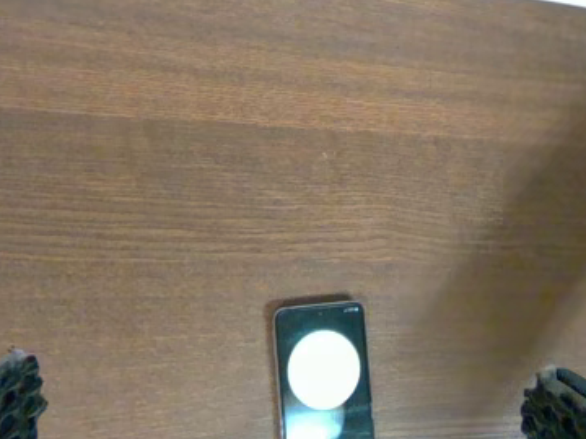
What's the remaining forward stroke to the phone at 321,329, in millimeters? 243 mm ahead.
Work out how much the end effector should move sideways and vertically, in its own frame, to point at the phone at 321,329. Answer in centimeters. The gripper should go 2 cm to the right and 18 cm down.
